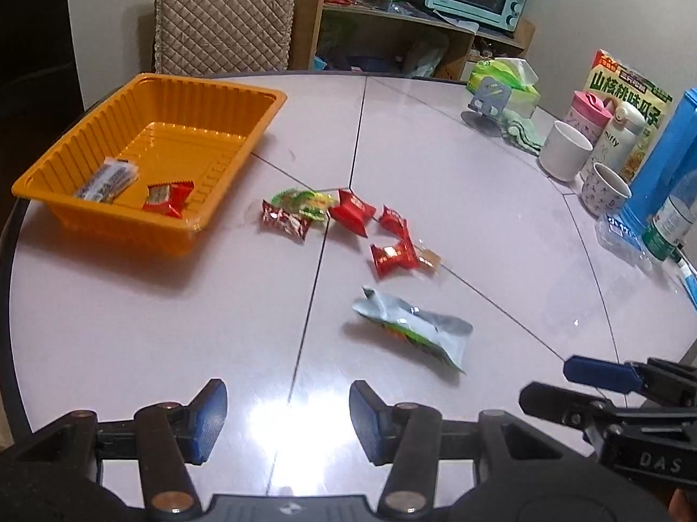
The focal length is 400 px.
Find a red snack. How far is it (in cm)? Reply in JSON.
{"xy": [295, 224], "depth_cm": 39.1}
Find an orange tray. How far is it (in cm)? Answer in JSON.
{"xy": [182, 129], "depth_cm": 49.9}
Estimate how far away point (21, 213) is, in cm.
38.1
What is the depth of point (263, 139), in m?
0.50
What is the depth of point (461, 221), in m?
0.45
